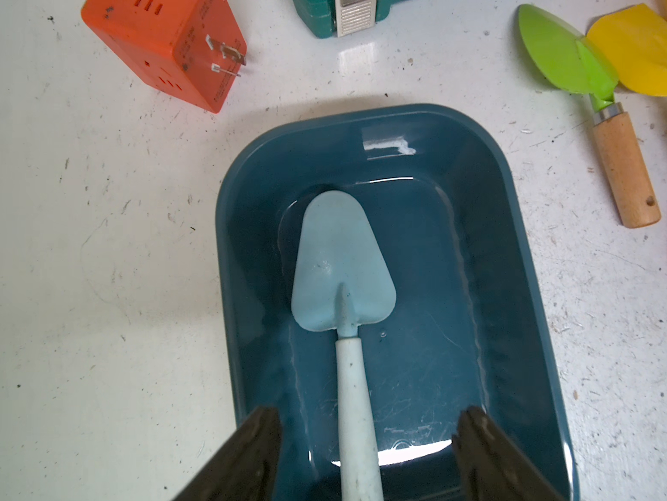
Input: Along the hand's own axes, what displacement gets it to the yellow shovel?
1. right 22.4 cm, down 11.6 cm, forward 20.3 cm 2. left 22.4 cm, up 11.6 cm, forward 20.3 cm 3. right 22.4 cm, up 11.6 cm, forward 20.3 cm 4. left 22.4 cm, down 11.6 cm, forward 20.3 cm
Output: 3
